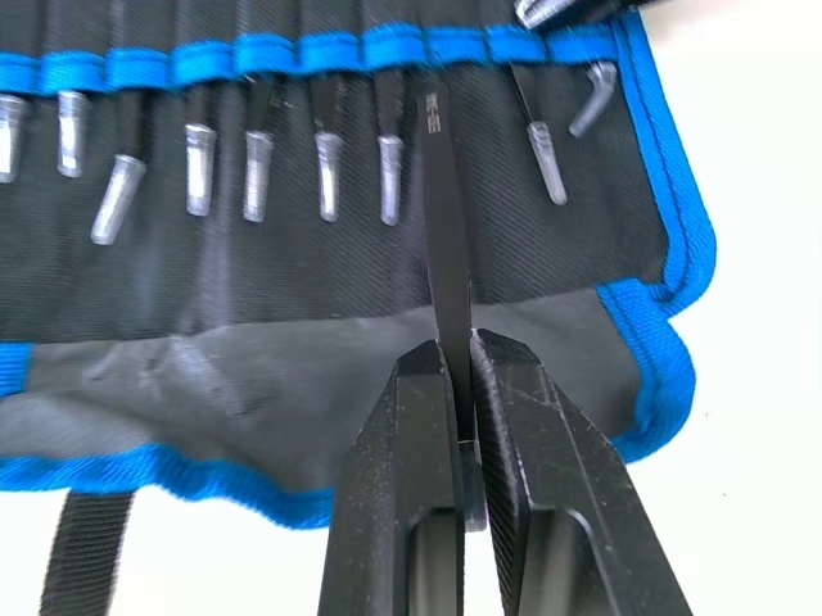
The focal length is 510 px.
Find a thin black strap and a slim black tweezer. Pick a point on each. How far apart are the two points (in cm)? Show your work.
Thin black strap: at (76, 565), depth: about 11.5 cm
Slim black tweezer: at (442, 231), depth: about 11.0 cm
Difference across the image: about 11.4 cm
Depth difference = 11.5 - 11.0 = 0.5 cm
Straight-line distance = sqrt(difference across the image^2 + depth difference^2) = sqrt(11.4^2 + 0.5^2) = 11.4 cm
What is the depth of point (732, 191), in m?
0.148
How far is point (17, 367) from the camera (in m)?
0.119
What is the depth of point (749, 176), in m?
0.149
